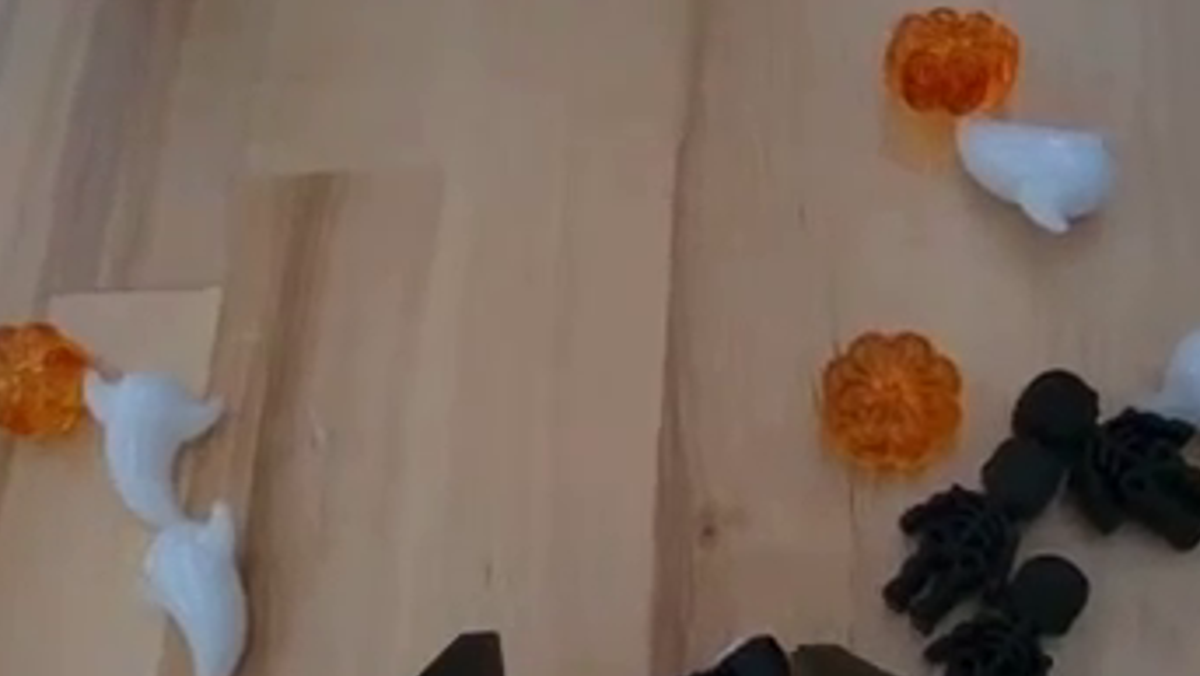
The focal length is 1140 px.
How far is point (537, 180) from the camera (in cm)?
22.2
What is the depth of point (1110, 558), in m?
0.179
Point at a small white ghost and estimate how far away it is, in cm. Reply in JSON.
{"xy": [197, 590], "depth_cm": 20.1}
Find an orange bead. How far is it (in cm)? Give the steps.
Pixel: (890, 380)
Endpoints: (892, 334), (892, 474)
Apparent size = 474 − 334 = 140 px
Real size ≈ 2.3 cm
Distance from the camera = focal length × real size / apparent size = 1140 × 2.3 / 140 = 18.7 cm
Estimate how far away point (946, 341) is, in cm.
19.5
